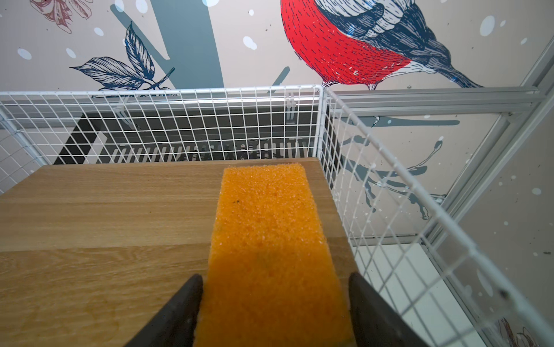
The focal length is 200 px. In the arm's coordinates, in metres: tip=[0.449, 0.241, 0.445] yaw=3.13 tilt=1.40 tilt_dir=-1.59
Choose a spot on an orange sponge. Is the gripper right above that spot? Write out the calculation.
Orange sponge: at (285, 270)
Where the gripper would land: (274, 281)
Offset right in the image ≈ 0.006 m
Offset up in the image ≈ 0.006 m
Image right, in the arm's axes = (cos(yaw), sin(yaw)) = (cos(3.13), sin(3.13)) = (-1.000, 0.012)
Image up, in the arm's axes = (-sin(yaw), cos(yaw)) = (-0.012, -1.000)
Move = offset right * image right + offset up * image up = 0.006 * (-1.000, 0.012) + 0.006 * (-0.012, -1.000) = (-0.006, -0.006) m
Target = tip + move = (0.449, 0.241) + (-0.006, -0.006) = (0.443, 0.235) m
Length of the move = sqrt((-0.006)^2 + (-0.006)^2) = 0.008 m
Lined up (within 0.02 m)? 0.008 < 0.02, so yes
